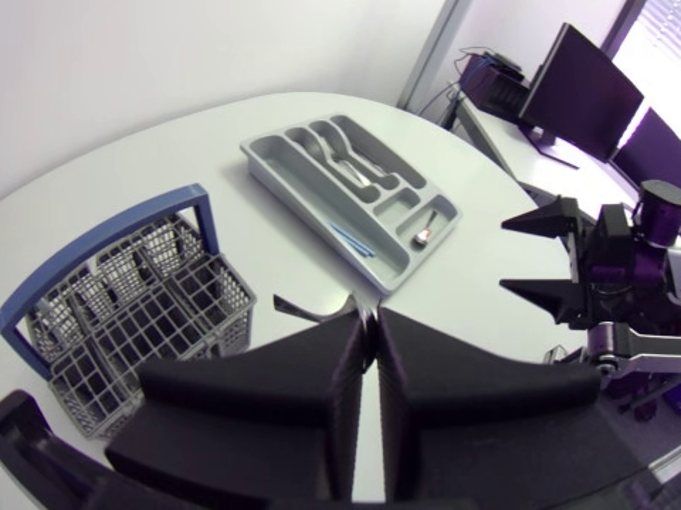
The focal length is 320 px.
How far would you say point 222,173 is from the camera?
54.3cm

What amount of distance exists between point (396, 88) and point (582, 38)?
0.829 m

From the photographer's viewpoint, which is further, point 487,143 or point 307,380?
point 487,143

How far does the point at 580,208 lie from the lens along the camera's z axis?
930 millimetres

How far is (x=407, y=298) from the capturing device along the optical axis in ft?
1.609

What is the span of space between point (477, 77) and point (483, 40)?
0.297 m

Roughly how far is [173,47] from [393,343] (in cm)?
68.6

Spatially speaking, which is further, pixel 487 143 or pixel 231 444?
pixel 487 143

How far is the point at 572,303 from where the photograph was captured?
0.247m

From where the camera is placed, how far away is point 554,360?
0.435m

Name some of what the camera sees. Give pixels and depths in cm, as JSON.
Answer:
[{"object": "basket", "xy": [117, 319], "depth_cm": 23.4}]

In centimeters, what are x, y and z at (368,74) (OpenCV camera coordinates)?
(9.0, -65.5, 103.3)

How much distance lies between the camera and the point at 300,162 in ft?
1.828

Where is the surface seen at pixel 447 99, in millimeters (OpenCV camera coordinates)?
(510, -751, 1363)

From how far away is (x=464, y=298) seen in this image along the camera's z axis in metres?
0.518

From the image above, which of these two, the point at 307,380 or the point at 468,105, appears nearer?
the point at 307,380

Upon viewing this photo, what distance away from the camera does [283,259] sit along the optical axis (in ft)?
1.547

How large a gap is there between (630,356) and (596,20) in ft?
6.726
